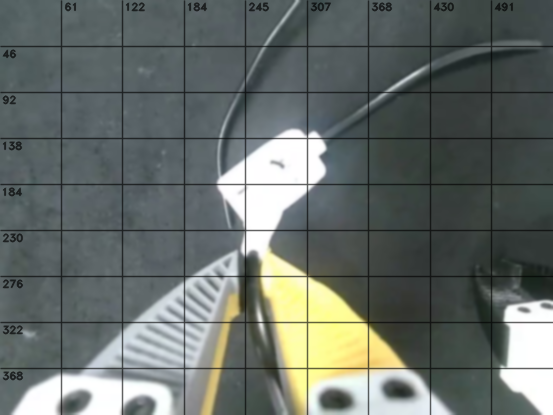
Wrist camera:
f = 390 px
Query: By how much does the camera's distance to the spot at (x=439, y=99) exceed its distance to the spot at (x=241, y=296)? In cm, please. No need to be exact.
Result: 8 cm
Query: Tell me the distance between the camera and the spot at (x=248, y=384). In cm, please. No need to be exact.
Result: 24 cm
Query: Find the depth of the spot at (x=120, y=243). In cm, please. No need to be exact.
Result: 21 cm
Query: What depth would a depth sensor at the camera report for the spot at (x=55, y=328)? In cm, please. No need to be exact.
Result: 22 cm
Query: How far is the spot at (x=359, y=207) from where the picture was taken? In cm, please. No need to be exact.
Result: 22 cm
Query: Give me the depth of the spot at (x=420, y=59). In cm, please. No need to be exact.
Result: 20 cm
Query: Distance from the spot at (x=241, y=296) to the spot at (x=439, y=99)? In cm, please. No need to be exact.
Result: 15 cm
